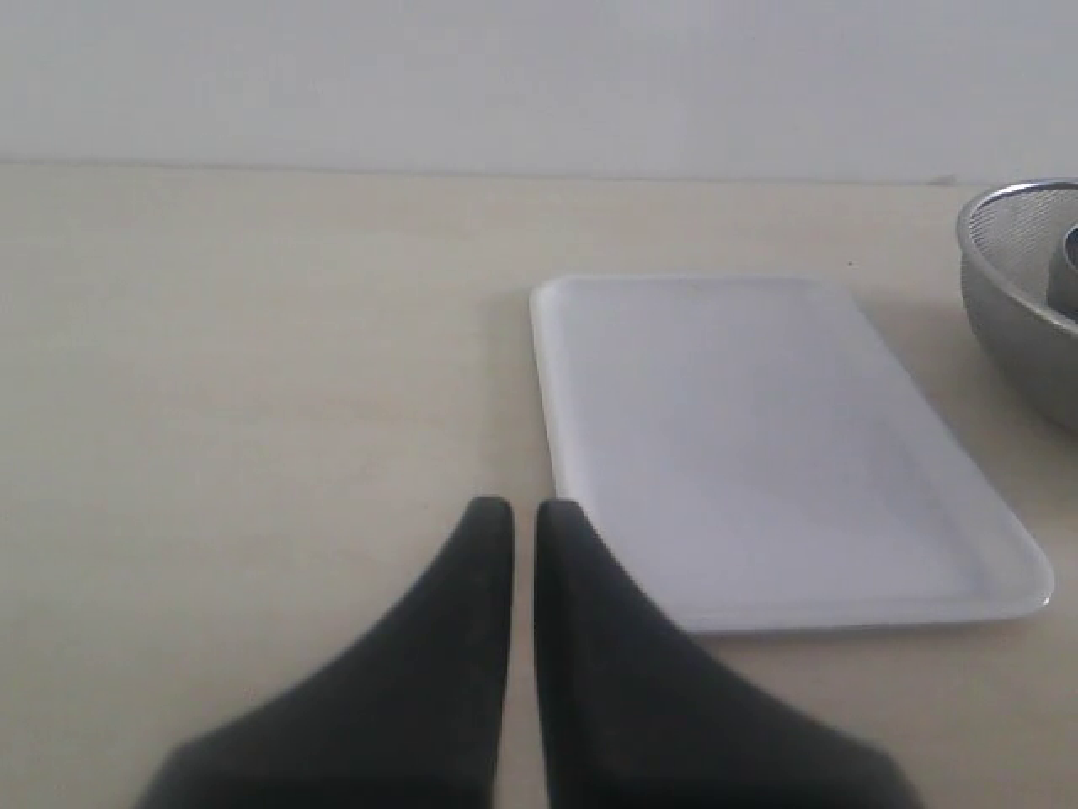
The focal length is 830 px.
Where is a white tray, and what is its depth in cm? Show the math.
Location: (747, 445)
Edge pixels: (552, 458), (959, 445)
Size in pixels = √((959 − 552)² + (458 − 445)²) = 407 px
Real size ≈ 19.9 cm
Distance from the camera = focal length × real size ÷ size in pixels = 830 × 19.9 ÷ 407 = 40.6 cm
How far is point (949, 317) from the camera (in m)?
0.507
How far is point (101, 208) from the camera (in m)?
0.581
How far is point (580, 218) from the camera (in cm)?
60.5
